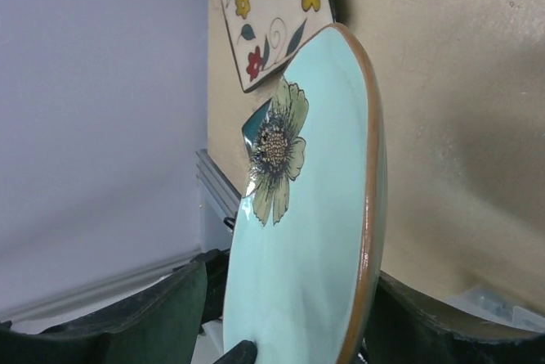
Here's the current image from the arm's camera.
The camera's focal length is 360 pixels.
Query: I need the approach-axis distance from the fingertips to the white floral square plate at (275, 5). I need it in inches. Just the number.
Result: 13.4
